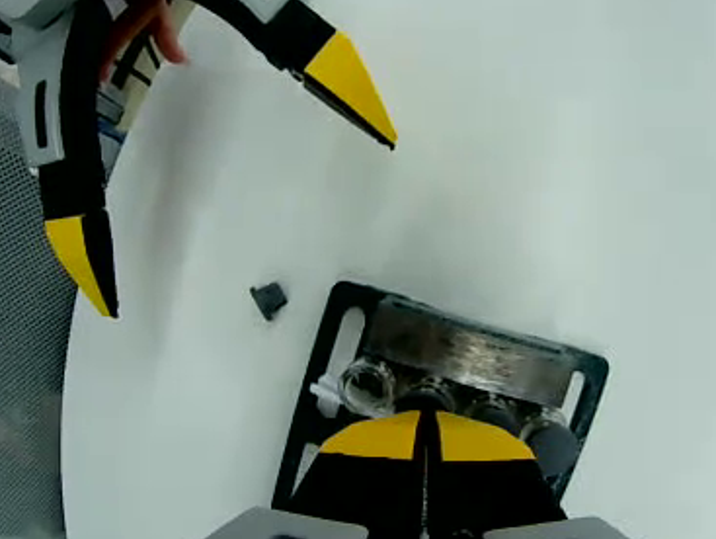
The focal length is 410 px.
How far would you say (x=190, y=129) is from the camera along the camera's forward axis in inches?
9.08

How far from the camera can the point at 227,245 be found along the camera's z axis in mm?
216

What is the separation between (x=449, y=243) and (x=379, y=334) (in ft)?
0.223

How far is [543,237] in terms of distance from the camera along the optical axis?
7.13 inches

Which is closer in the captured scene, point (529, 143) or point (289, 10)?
point (289, 10)

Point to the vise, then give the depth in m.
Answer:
[463, 354], 0.138 m

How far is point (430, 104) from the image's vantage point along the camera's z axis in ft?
0.654

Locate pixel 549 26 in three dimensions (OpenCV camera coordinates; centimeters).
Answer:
(10.7, -13.8, 18.8)

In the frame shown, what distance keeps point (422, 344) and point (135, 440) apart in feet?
0.664

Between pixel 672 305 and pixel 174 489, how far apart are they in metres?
0.298

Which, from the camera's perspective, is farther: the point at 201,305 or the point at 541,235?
the point at 201,305

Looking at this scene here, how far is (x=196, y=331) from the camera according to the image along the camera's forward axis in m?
0.216

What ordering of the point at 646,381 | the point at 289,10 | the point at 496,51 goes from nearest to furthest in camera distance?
the point at 289,10 < the point at 646,381 < the point at 496,51

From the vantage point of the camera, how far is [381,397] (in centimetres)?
14.0

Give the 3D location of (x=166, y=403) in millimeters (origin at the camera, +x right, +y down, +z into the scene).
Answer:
(-114, 80, 217)

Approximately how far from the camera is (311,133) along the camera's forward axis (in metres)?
0.212

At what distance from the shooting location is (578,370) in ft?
0.542

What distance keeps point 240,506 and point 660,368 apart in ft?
0.769
